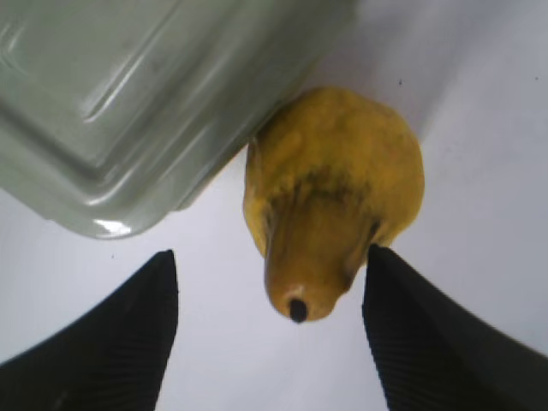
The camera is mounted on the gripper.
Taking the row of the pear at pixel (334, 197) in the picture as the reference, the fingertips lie below it.
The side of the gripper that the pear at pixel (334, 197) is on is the right.
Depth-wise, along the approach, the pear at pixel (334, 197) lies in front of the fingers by 1.4 centimeters.
